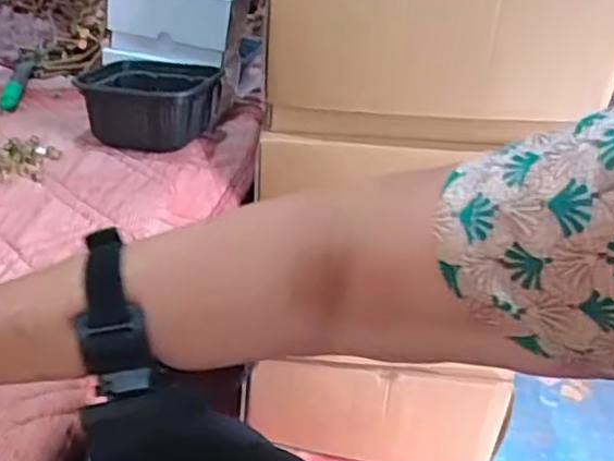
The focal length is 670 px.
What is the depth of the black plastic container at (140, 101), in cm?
88.3
